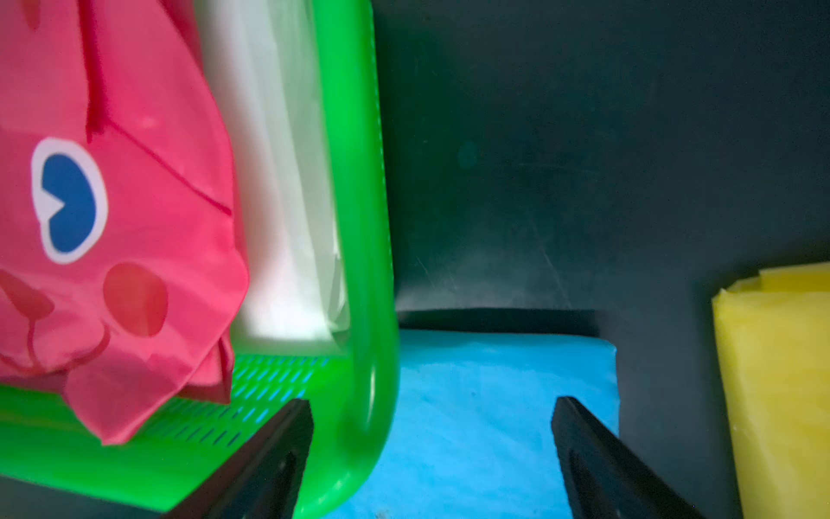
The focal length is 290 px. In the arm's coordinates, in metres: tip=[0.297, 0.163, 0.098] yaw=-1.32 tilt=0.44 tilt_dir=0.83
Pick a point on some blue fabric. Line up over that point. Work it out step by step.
Blue fabric: pixel (468, 460)
Going straight down, the gripper lands at: (460, 341)
Gap right in the image ≈ 0.006 m
Gap up in the image ≈ -0.062 m
Image right, in the arm's axes = (cos(yaw), sin(yaw)) = (cos(-1.32), sin(-1.32)) = (0.248, -0.969)
Image up, in the arm's axes = (-sin(yaw), cos(yaw)) = (0.969, 0.248)
Move = gap right × image right + gap up × image up = 0.006 × (0.248, -0.969) + (-0.062) × (0.969, 0.248) = (-0.059, -0.021) m
Target = tip + move = (0.297, 0.163) + (-0.059, -0.021) = (0.238, 0.142) m
Length of the move = √((-0.059)² + (-0.021)²) = 0.063 m
Lined up before the move (within 0.02 m)? 0.063 ≥ 0.02, so no
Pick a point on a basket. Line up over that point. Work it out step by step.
Basket: pixel (145, 472)
Going straight down, the gripper lands at: (460, 341)
Gap right in the image ≈ -0.143 m
Gap up in the image ≈ -0.052 m
Image right, in the arm's axes = (cos(yaw), sin(yaw)) = (cos(-1.32), sin(-1.32)) = (0.248, -0.969)
Image up, in the arm's axes = (-sin(yaw), cos(yaw)) = (0.969, 0.248)
Move = gap right × image right + gap up × image up = -0.143 × (0.248, -0.969) + (-0.052) × (0.969, 0.248) = (-0.086, 0.126) m
Target = tip + move = (0.297, 0.163) + (-0.086, 0.126) = (0.211, 0.289) m
Length of the move = √((-0.086)² + 0.126²) = 0.153 m
Lined up before the move (within 0.02 m)? 0.153 ≥ 0.02, so no
